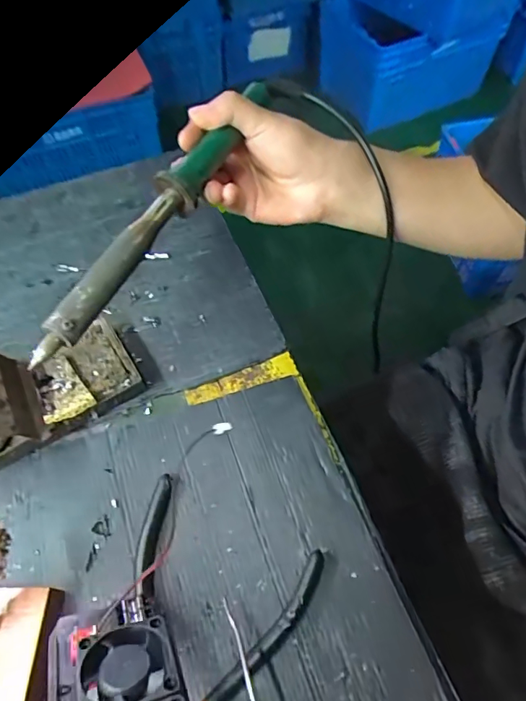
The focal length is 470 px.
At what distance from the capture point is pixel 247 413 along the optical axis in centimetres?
35.4

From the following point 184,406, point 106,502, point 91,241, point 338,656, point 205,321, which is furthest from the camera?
point 91,241

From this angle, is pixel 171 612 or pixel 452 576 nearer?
pixel 171 612

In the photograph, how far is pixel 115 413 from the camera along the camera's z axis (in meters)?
0.359

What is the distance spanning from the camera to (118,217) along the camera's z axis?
0.458m

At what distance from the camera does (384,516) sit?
1.347ft

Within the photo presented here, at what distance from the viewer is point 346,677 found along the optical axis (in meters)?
0.264

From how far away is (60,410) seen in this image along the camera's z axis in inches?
13.09

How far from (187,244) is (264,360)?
0.140 meters

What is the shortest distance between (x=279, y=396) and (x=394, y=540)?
165 mm

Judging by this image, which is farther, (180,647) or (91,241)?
(91,241)

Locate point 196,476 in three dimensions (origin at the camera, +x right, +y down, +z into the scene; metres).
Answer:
(-0.047, 0.088, 0.329)

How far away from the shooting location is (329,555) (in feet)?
0.981

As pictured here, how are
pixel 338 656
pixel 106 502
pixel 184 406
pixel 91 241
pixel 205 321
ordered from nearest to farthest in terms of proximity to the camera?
pixel 338 656 → pixel 106 502 → pixel 184 406 → pixel 205 321 → pixel 91 241

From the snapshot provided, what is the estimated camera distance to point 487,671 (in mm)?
319

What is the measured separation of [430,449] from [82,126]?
1.534 meters

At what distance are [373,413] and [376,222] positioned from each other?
0.178 meters

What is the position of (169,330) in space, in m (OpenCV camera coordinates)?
(-0.079, -0.017, 0.400)

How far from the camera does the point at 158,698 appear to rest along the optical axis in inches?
7.63

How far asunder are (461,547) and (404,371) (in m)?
0.161

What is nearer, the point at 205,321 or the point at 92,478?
the point at 92,478

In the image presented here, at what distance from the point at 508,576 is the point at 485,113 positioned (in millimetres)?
1831

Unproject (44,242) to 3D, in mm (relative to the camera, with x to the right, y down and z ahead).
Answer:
(-206, -102, 445)
